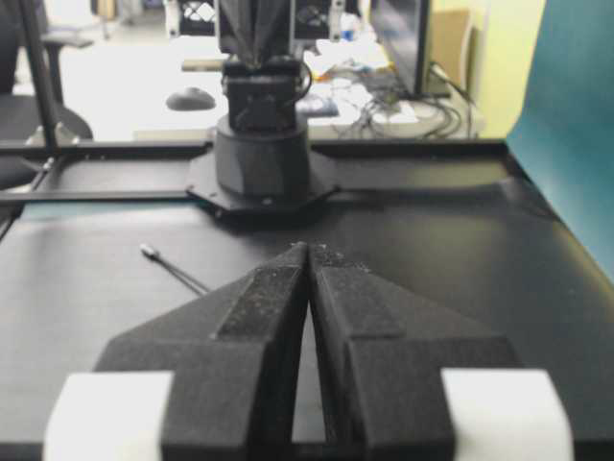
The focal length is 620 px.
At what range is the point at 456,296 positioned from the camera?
0.632 m

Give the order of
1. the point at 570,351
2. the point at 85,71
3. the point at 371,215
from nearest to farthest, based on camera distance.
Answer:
1. the point at 570,351
2. the point at 371,215
3. the point at 85,71

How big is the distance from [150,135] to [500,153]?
23.48 inches

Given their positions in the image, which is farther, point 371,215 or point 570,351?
point 371,215

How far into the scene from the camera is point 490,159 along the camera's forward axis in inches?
36.36

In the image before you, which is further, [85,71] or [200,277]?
[85,71]

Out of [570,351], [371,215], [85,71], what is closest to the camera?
[570,351]

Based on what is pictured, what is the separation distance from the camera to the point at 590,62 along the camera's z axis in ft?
2.247

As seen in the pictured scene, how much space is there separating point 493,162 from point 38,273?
2.079ft

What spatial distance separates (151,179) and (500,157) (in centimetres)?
51.5

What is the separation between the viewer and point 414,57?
1.058 meters

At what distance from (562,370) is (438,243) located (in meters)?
0.225

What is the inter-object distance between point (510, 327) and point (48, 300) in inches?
18.27

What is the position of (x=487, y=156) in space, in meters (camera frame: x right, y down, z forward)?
(0.278, -0.125, 0.938)

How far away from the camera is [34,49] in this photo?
0.847 meters

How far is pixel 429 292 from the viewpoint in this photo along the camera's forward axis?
639mm

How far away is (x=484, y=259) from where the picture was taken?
68.9 cm

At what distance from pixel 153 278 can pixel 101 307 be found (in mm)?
66

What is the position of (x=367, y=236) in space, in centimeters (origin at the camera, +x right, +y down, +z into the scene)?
(7.7, -0.3, 73.9)

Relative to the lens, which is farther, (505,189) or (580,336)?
(505,189)

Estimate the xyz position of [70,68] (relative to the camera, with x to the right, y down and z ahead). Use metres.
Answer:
(-1.082, -0.794, 2.898)

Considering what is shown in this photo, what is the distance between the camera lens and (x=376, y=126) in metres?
1.078

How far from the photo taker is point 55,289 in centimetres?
66.1
